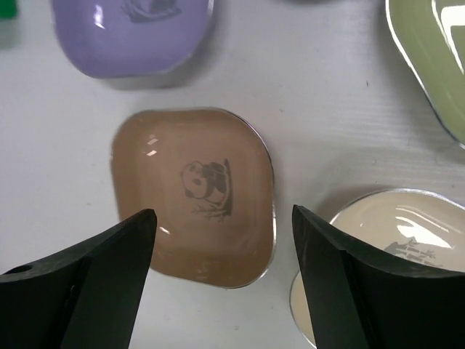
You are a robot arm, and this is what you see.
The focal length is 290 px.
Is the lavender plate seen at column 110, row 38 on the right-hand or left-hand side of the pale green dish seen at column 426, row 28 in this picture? Left.
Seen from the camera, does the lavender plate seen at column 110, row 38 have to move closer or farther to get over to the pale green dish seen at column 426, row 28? Closer.
